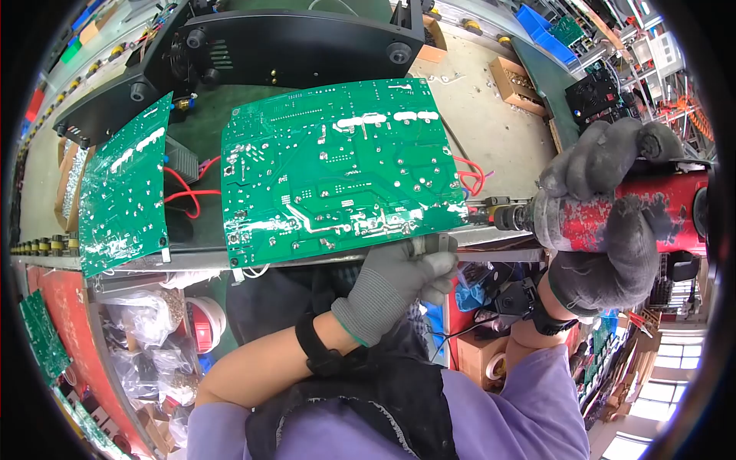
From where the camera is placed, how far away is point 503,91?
47.6 cm

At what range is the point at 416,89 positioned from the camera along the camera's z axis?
0.221 meters

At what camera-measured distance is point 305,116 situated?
0.208 meters

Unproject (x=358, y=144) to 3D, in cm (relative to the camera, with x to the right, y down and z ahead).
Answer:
(-0.6, -7.3, 20.8)

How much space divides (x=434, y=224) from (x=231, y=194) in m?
0.190

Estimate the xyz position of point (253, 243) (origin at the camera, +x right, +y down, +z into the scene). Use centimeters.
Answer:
(-9.9, 1.7, 19.2)

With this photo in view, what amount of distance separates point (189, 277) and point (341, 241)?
0.588 meters

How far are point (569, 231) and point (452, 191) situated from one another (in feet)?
0.426

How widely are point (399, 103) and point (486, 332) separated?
76.3 centimetres

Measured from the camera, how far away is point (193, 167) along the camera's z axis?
0.694 feet

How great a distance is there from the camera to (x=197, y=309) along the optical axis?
725 millimetres

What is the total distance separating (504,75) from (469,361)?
96.3 cm

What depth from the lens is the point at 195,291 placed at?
0.872m

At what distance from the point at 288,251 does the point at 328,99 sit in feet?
0.504

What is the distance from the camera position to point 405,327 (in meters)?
0.358

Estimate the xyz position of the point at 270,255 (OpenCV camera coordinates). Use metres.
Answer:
(-0.083, 0.027, 0.193)

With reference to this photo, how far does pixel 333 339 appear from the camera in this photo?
0.192 m

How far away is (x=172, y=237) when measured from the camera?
0.217 m
